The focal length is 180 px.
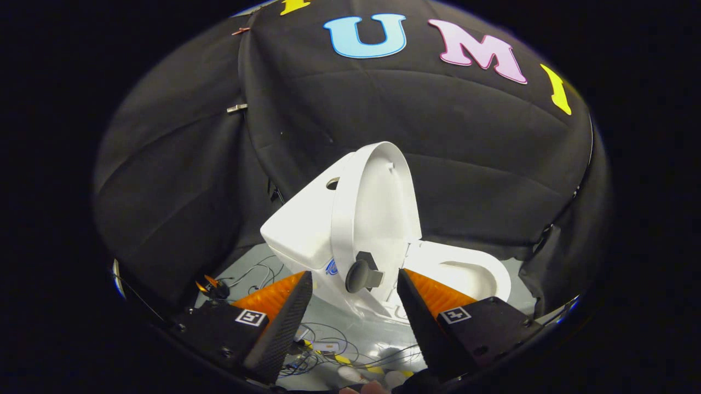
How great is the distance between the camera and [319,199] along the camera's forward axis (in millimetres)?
323

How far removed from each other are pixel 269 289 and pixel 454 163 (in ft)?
2.500

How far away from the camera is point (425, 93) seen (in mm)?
487

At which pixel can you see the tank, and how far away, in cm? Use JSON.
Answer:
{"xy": [299, 224], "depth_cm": 27.2}

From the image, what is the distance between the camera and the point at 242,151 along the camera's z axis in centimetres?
80.8

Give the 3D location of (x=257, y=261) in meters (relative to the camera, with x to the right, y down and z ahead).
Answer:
(-0.658, 0.441, 1.012)

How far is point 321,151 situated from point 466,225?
0.869 m

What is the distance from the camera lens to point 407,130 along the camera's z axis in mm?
620

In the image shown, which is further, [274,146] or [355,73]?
[274,146]

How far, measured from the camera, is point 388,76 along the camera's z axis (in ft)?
1.573

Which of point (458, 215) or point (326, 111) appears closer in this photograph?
point (326, 111)

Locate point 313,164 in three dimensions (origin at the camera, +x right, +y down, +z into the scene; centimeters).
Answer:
(-21.8, -23.3, 89.0)

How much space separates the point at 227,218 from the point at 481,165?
53.66 inches

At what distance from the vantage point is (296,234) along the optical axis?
0.254 m

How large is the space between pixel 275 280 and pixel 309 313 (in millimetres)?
315

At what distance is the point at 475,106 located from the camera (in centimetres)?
44.3

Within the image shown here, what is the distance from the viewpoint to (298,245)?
236mm

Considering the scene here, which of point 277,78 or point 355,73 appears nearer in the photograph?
point 355,73
